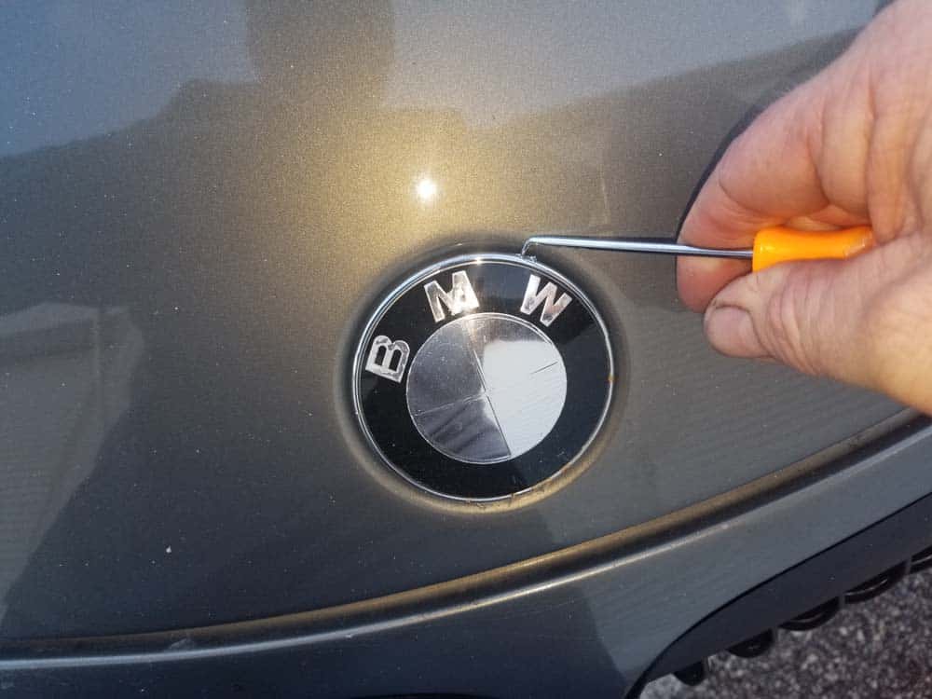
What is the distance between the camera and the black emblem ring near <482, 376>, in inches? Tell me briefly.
The black emblem ring near <482, 376> has a depth from the camera of 15 inches.
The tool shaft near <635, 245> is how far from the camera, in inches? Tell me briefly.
The tool shaft near <635, 245> lies at roughly 15 inches from the camera.
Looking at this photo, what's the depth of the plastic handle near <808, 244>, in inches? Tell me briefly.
Along the camera's viewing axis, the plastic handle near <808, 244> is 15 inches out.
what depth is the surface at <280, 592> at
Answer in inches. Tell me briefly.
The surface at <280, 592> has a depth from the camera of 16 inches.
